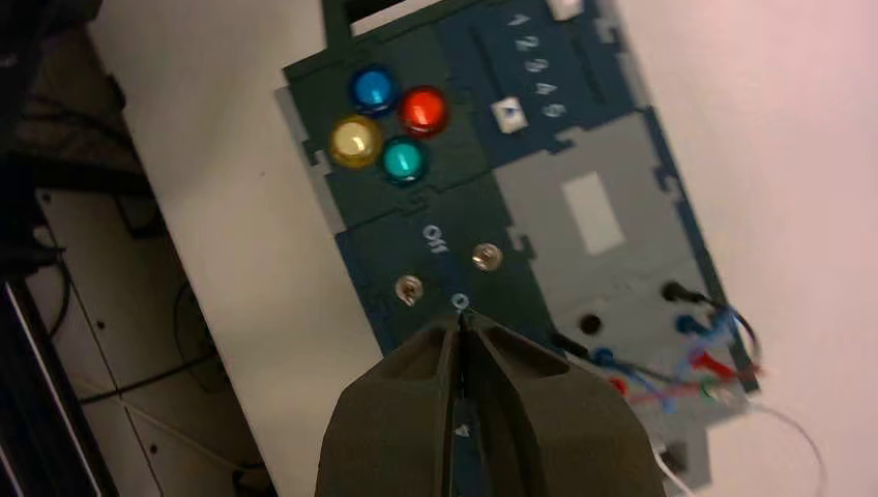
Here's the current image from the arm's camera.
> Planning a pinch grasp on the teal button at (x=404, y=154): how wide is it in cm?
2.5 cm.
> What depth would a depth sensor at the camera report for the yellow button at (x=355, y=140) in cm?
26.9 cm.
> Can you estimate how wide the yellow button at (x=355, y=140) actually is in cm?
3.0 cm.
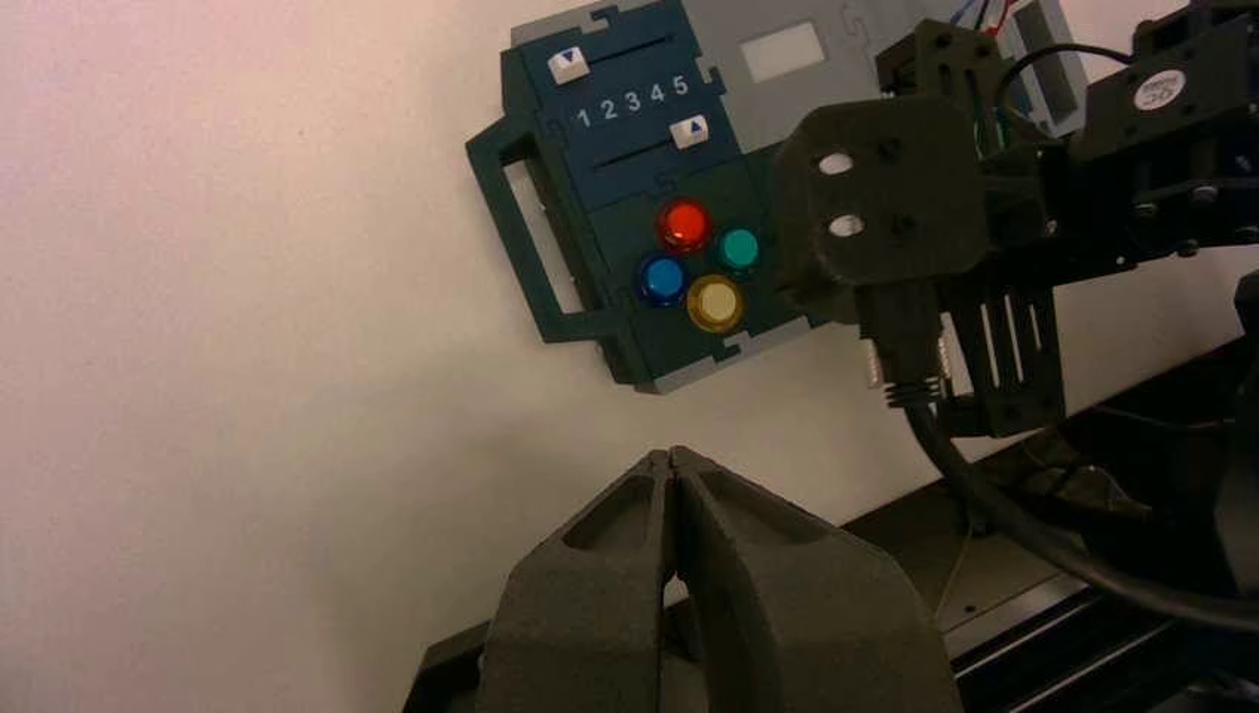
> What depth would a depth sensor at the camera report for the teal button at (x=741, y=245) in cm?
36.0 cm.
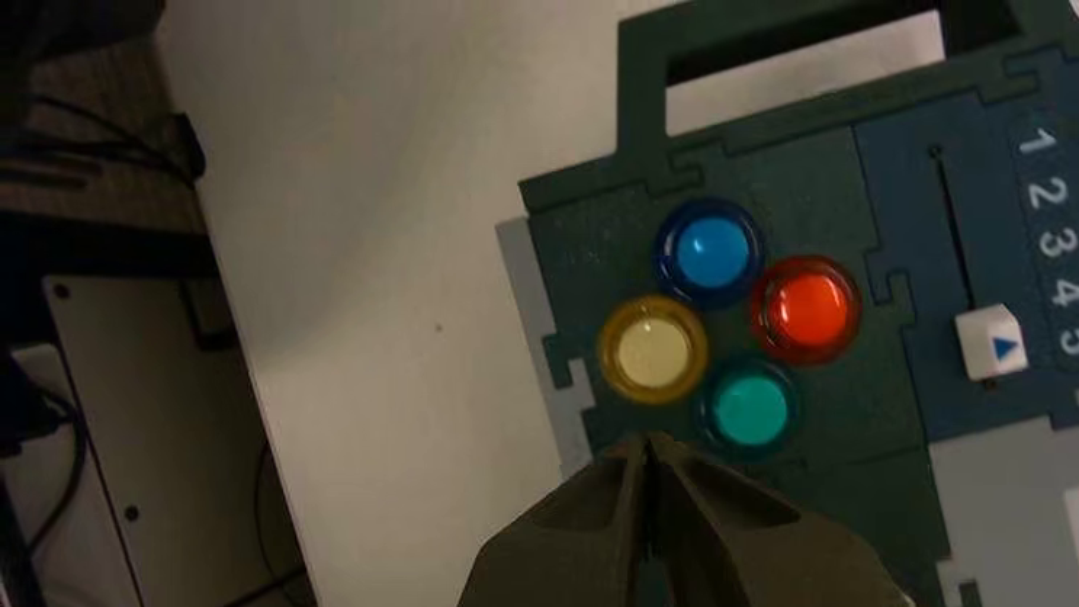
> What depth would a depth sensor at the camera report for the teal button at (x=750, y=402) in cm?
18.0 cm.
